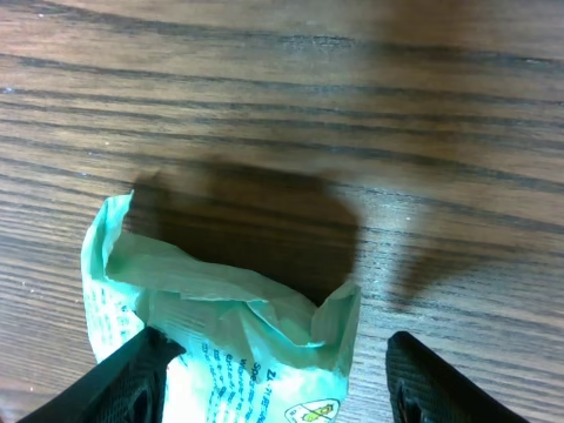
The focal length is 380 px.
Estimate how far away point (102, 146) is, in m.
0.098
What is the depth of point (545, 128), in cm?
7.3
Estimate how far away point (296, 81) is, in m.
0.079
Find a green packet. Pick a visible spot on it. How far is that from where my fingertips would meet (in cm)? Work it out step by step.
Where the fingertips would meet: pixel (285, 349), depth: about 9.5 cm
Green packet: pixel (259, 371), depth: about 8.4 cm
Forward = object depth - fingertip depth = 8.4 - 9.5 = -1.1 cm
Right of the fingertips: about -0.6 cm
Down from the fingertips: about 0.1 cm
Total distance = sqrt(forward^2 + right^2 + down^2) = sqrt((-1.1)^2 + (-0.6)^2 + 0.1^2) = 1.3 cm
